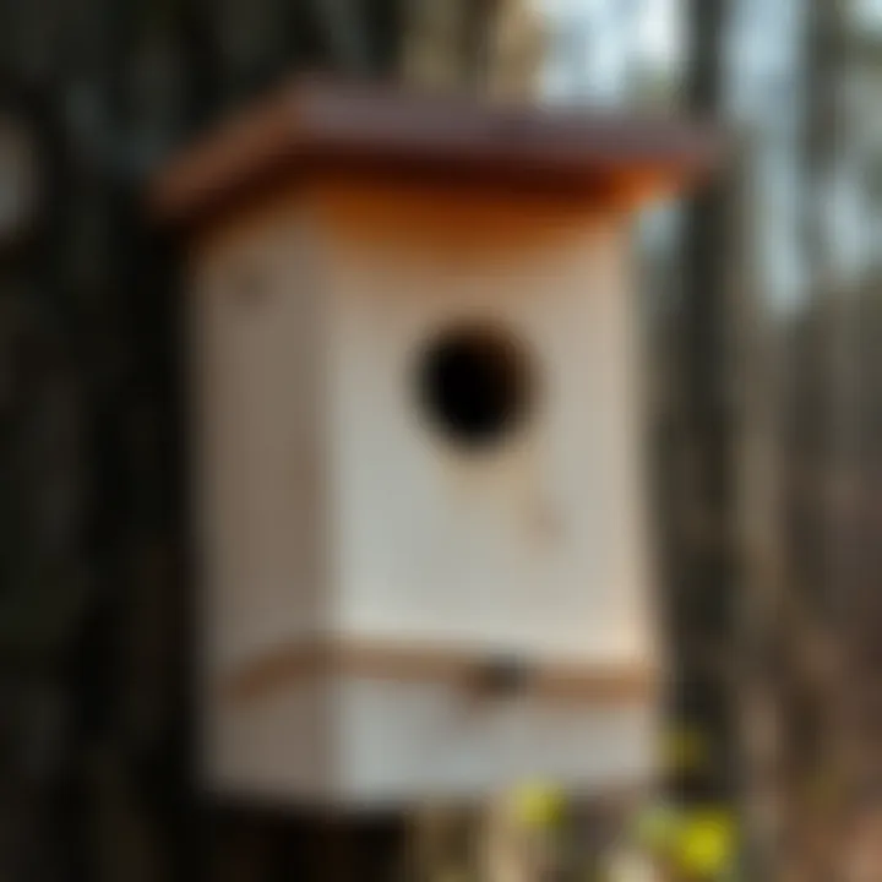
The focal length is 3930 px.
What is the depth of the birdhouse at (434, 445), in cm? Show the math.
Edge pixels: (412, 95), (412, 809)
Physical span ≈ 25.1 cm
Span in pixels = 809 − 95 = 714 px
Distance = focal length × physical span / span in pixels = 3930 × 25.1 / 714 = 138.2 cm
